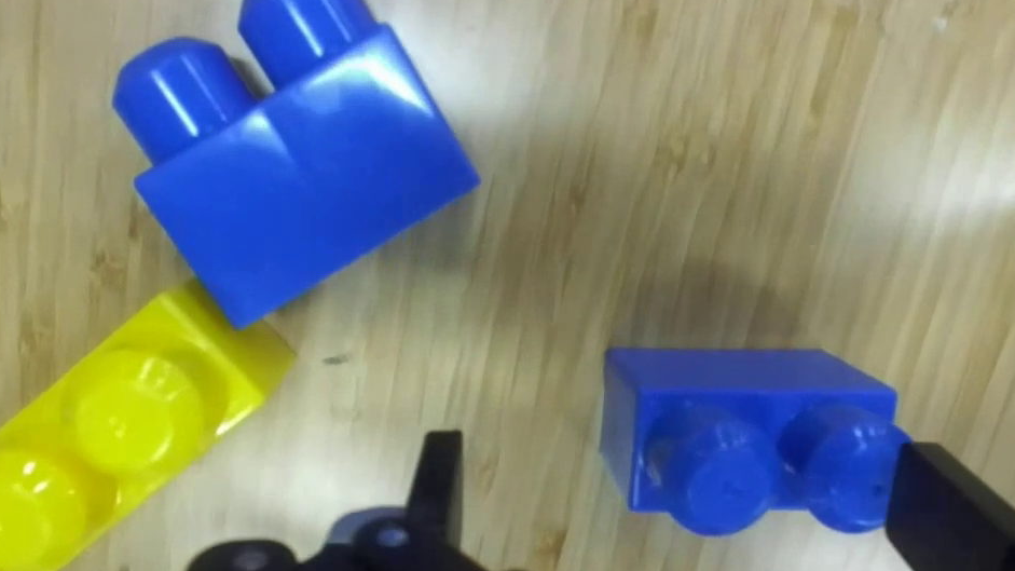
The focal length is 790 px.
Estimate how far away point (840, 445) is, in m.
0.168
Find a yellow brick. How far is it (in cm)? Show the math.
Location: (56, 486)
Endpoints: (6, 423), (101, 535)
Apparent span = √((101 - 6)² + (535 - 423)²) = 147 px
True span ≈ 3.0 cm
Distance = focal length × true span / apparent span = 790 × 3.0 / 147 = 16.1 cm
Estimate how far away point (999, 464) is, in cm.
23.7
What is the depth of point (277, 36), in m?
0.161
